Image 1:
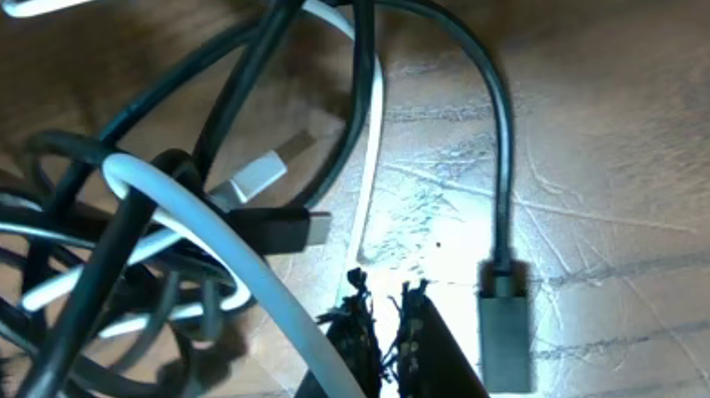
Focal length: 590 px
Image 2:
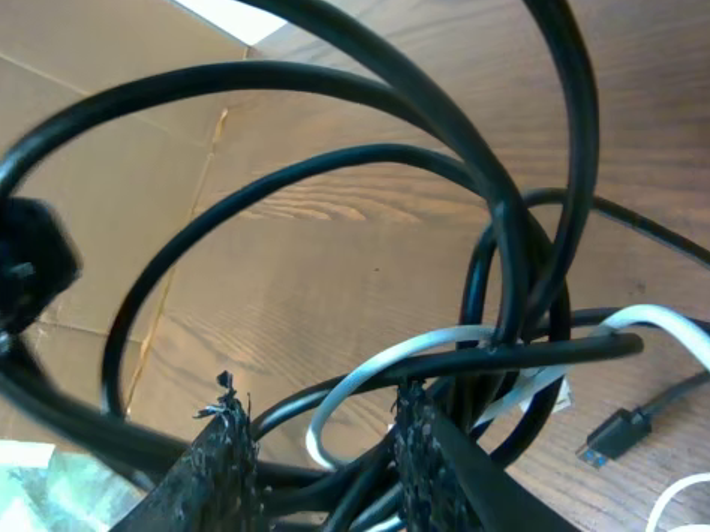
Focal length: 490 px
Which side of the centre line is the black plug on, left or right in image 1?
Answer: Right.
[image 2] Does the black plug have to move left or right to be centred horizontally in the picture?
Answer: Left.
